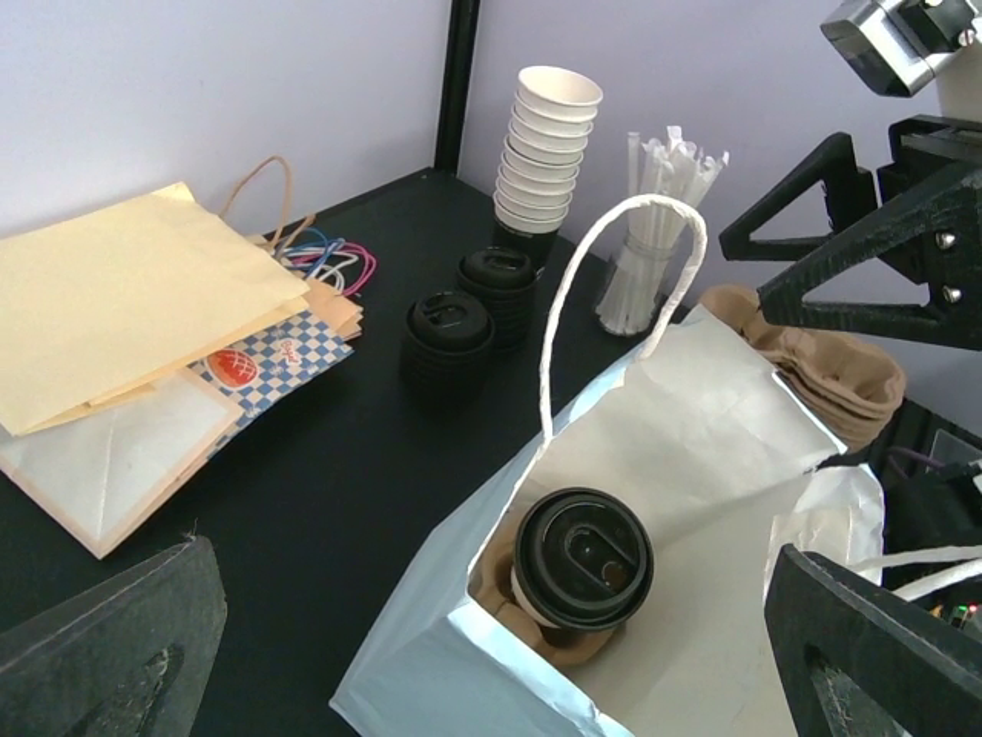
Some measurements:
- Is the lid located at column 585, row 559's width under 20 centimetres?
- Yes
